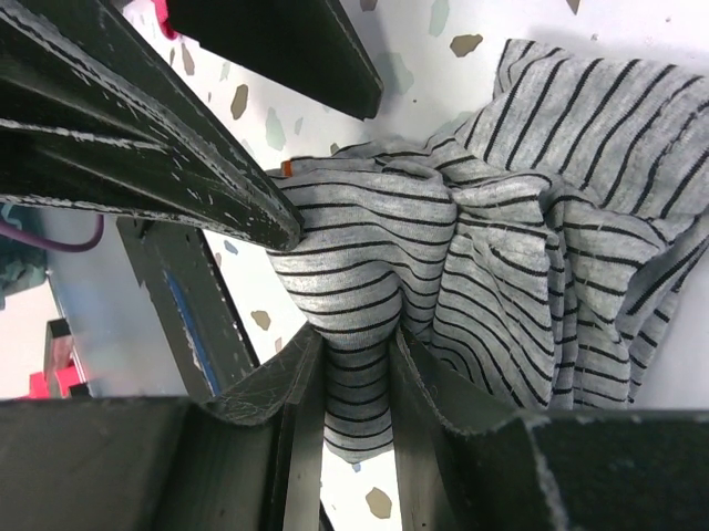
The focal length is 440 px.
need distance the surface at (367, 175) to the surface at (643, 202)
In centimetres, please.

approx 6.4 cm

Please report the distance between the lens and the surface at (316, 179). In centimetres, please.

Close to 11.6 cm.

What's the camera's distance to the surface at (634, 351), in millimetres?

It's 104 mm away.

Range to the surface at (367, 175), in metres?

I'd say 0.114 m.

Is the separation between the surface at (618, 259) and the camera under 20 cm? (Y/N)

Y.

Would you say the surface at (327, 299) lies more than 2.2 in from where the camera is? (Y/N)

Y.

